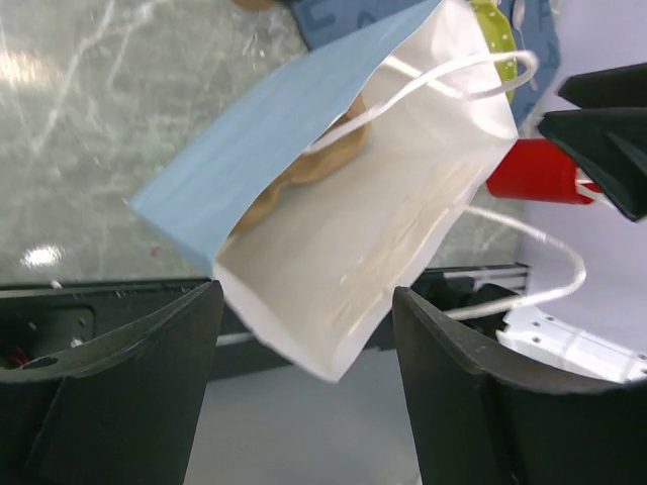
From where this photo was taken, how far away is the point at [503, 284]?
Options: 108 mm | 410 mm | 798 mm | 211 mm
798 mm
Is the point at [568, 146] nearer the camera than the point at [29, 285] is?
Options: No | Yes
Yes
I'd like the distance from the camera to the point at [301, 177].
Options: 3045 mm | 785 mm | 399 mm | 1546 mm
399 mm
Along the viewing direction, how far away is the point at [80, 20]?
Options: 344 mm | 680 mm
344 mm
How far does the point at [487, 332] lie from the point of view of this shot?
Options: 540 mm | 339 mm | 862 mm
540 mm
camera to the point at [62, 116] distance pls
Options: 350 mm | 191 mm | 1173 mm | 641 mm
350 mm
